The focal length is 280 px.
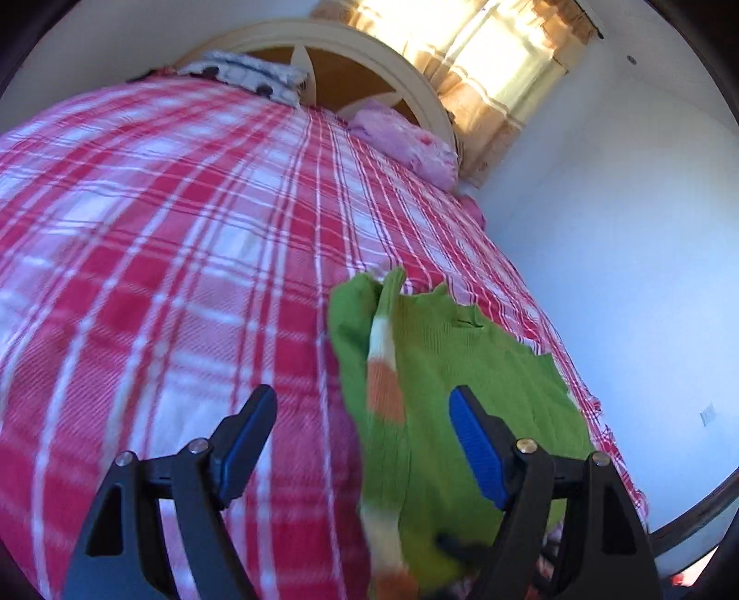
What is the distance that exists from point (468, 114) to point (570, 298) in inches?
52.93

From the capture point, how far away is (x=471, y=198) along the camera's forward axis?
1792 mm

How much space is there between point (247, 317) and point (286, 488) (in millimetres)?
116

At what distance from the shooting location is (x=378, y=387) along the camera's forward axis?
16.7cm

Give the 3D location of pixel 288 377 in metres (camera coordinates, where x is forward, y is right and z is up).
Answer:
(0.177, -0.047, -0.041)

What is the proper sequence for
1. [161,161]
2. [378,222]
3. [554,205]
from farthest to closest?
[554,205] > [378,222] > [161,161]

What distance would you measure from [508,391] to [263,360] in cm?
27.0

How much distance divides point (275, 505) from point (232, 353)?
96mm

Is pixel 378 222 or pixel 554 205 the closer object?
pixel 378 222

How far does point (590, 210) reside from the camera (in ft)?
4.396

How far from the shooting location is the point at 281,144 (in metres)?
0.494

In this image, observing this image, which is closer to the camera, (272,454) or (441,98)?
(272,454)

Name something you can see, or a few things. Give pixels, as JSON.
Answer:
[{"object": "white wall", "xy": [624, 240]}]

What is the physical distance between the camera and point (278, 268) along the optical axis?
0.238 metres

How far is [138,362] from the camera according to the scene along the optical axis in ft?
0.397

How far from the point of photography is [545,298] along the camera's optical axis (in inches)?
63.64

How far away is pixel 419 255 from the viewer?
17.23 inches

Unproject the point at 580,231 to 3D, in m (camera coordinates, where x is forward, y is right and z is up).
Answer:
(1.414, 1.490, 0.565)
